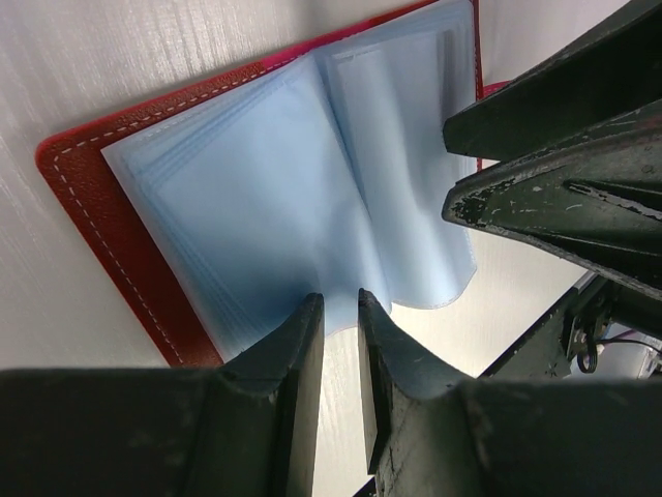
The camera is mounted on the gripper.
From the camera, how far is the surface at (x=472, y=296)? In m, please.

Roughly 0.242 m.

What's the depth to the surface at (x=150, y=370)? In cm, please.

Roughly 3.5 cm.

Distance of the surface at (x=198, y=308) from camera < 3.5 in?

No.

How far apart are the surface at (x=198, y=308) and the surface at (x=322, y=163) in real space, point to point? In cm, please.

Roughly 5.9 cm.

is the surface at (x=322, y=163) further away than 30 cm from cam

No.

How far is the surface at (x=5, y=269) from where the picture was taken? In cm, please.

Roughly 9.0 cm.

